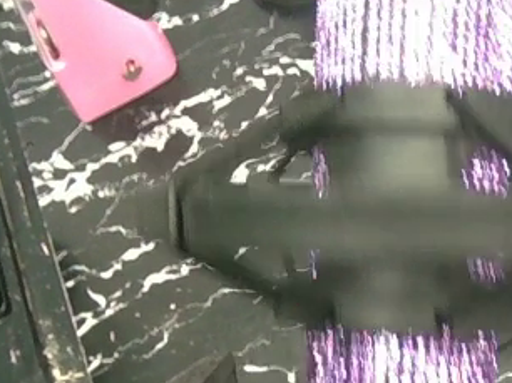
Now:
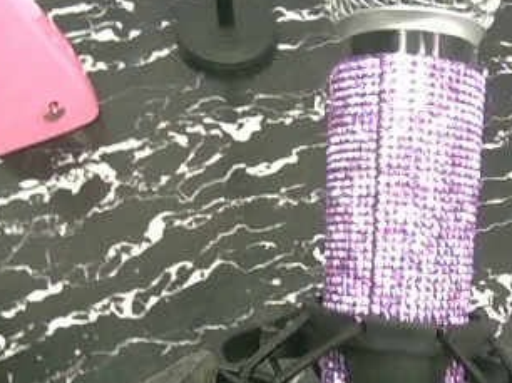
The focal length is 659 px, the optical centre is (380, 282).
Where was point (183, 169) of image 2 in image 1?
[262, 113]
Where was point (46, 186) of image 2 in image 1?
[132, 146]
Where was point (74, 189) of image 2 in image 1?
[159, 147]
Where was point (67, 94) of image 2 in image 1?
[142, 51]
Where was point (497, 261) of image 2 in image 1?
out of view
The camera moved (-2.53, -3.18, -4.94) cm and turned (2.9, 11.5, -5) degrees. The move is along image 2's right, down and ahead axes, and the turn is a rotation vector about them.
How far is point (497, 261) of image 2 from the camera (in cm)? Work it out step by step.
In image 1: out of view, so can't triangulate
Estimated depth ≈ 63.6 cm
